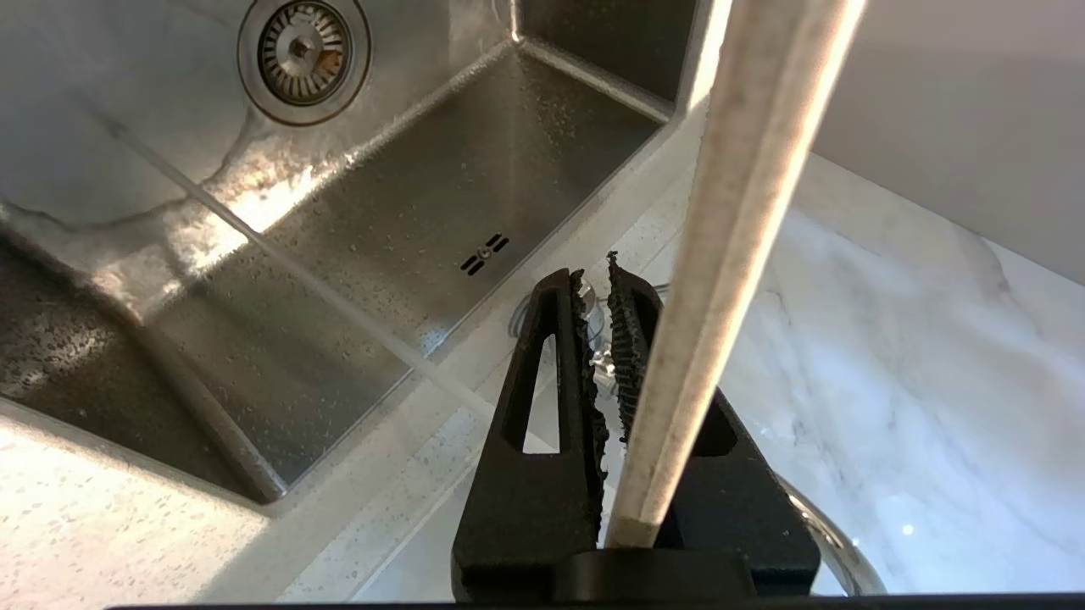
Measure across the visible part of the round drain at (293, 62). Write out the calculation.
Actual span ≈ 10.9 cm
Edges: (239, 62), (367, 62)
Apparent span = 367 − 239 = 128 px
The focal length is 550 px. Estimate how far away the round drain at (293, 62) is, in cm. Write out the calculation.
Distance = focal length × actual span ÷ apparent span = 550 × 10.9 ÷ 128 = 46.8 cm
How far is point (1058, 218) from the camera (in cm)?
56.8
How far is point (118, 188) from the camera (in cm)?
37.9
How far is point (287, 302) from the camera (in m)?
0.454
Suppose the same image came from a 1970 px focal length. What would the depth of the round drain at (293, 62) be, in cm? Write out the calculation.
Distance = focal length × actual span ÷ apparent span = 1970 × 10.9 ÷ 128 = 167.8 cm
